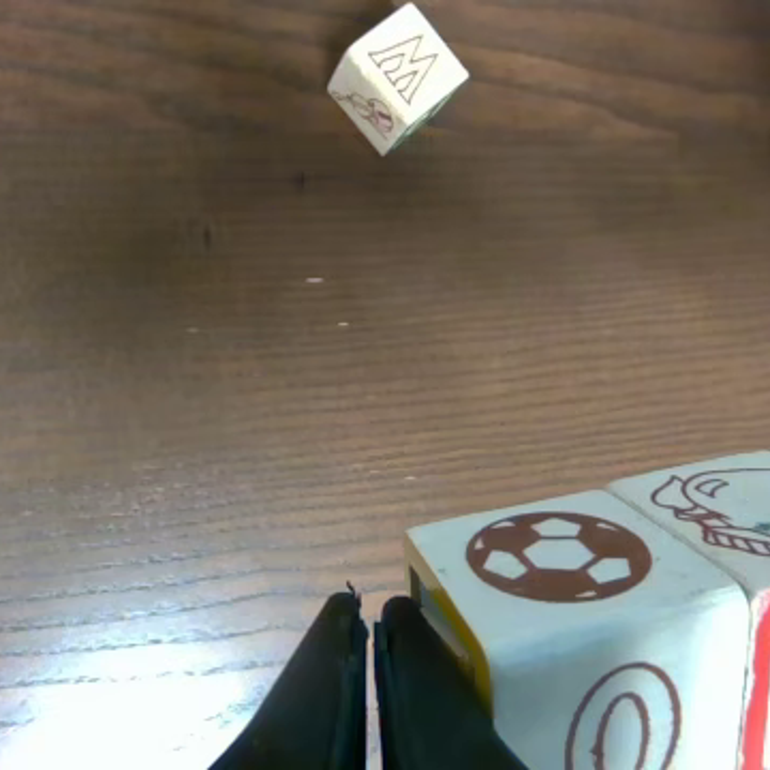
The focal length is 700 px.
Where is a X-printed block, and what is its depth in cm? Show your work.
Position in the image: (401, 73)
Endpoints: (349, 115), (441, 41)
Apparent size = sqrt((441 - 349)**2 + (115 - 41)**2) = 118 px
True size ~ 3.8 cm
Depth = focal length * true size / apparent size = 700 * 3.8 / 118 = 22.5 cm
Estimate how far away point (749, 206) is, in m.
0.30
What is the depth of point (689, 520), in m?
0.09
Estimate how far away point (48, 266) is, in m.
0.21
